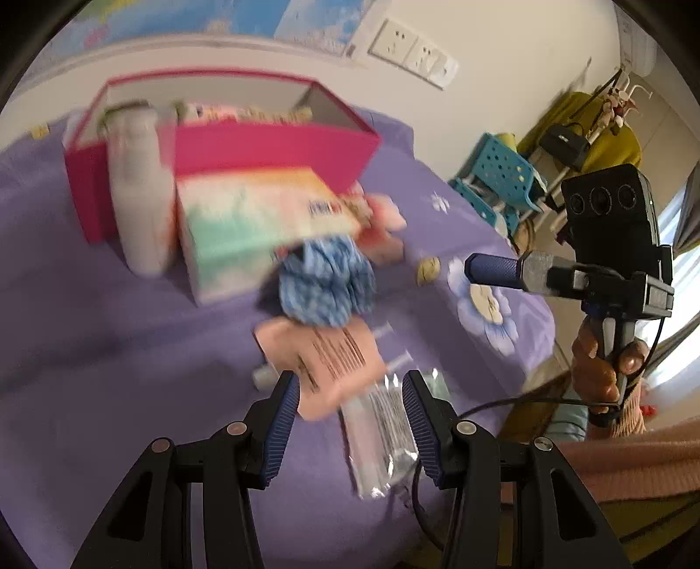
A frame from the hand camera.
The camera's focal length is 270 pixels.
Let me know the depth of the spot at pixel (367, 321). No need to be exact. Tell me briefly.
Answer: 214 millimeters, roughly.
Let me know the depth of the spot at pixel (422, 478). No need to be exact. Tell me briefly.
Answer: 156 millimeters, roughly.
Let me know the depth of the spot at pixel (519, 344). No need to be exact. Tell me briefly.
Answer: 297 millimeters, roughly.
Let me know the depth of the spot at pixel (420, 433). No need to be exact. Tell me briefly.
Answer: 86 millimeters, roughly.
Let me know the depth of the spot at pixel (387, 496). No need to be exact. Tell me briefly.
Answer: 141 millimeters, roughly.
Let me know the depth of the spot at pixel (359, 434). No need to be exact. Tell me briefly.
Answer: 159 millimeters, roughly.
